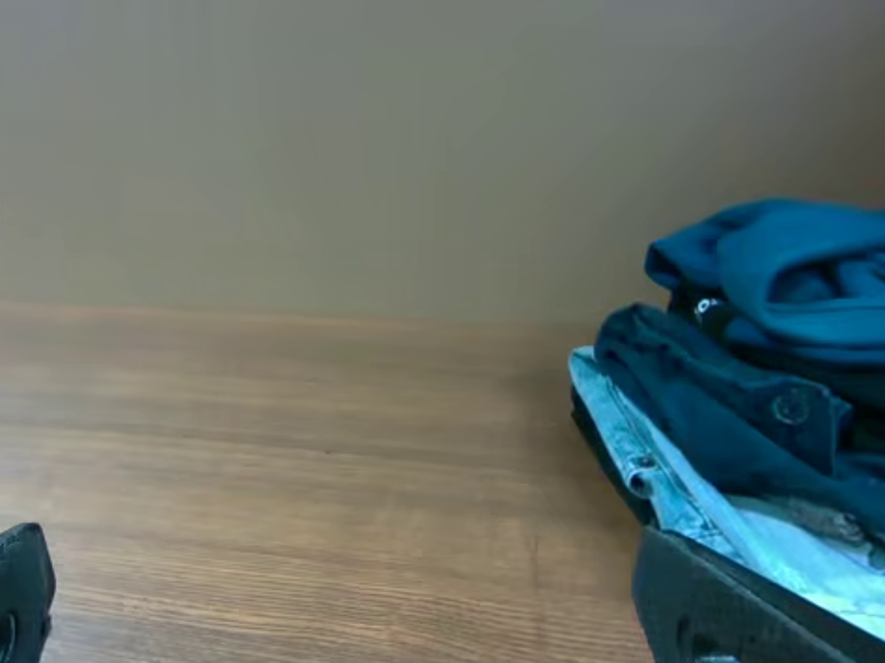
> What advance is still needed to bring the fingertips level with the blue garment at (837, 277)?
23.5 centimetres
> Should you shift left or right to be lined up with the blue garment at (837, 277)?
right
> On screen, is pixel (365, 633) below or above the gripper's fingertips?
below
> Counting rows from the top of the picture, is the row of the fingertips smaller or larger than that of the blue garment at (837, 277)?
larger
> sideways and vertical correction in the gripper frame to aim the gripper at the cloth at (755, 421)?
right by 19.5 centimetres / down by 9.1 centimetres
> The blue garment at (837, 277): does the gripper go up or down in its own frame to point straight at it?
down
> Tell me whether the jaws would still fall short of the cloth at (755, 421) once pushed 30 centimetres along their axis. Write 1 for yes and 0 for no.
0
